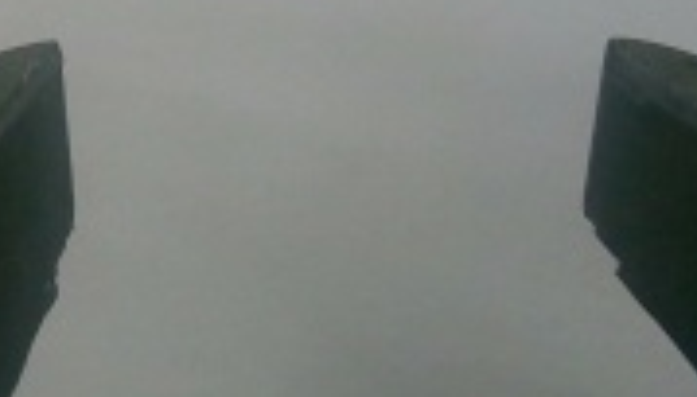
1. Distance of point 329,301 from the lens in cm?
15.1 centimeters
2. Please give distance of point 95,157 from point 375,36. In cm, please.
6.4 centimeters
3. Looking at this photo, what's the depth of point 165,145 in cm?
16.4 centimeters
